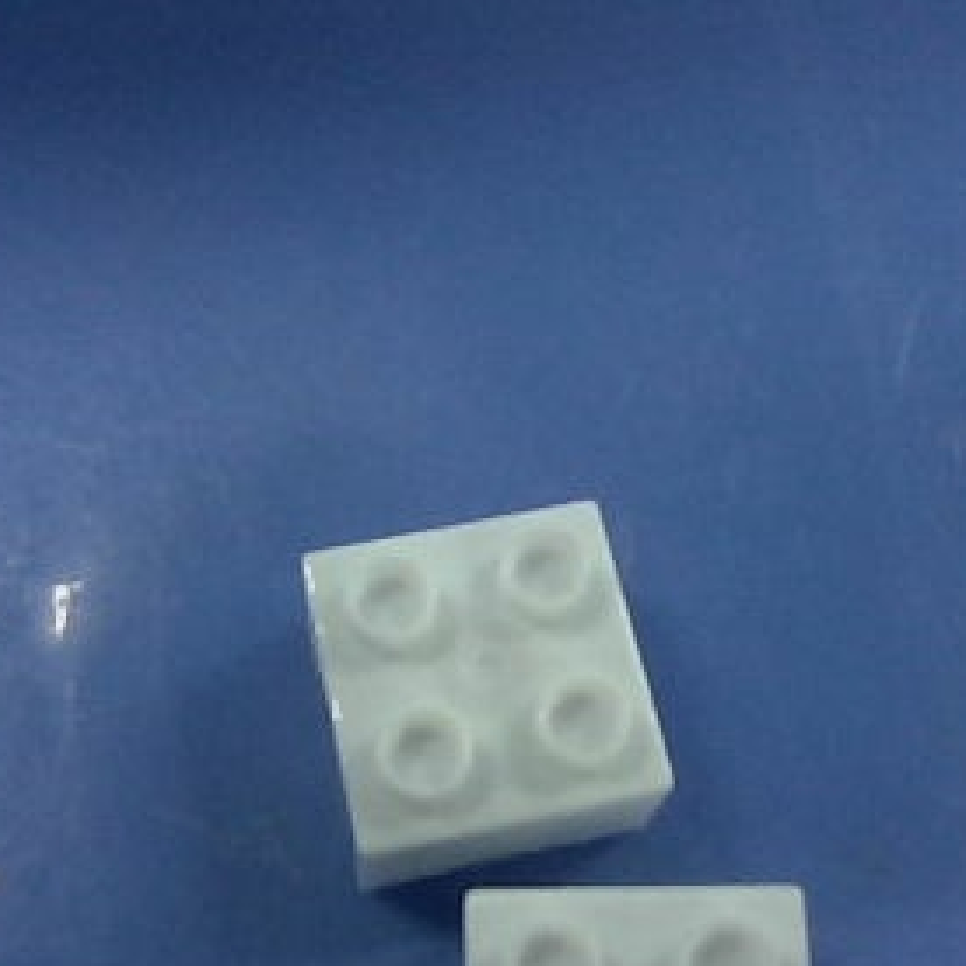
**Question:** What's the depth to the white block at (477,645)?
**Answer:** 167 mm

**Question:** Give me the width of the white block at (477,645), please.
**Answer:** 31 mm

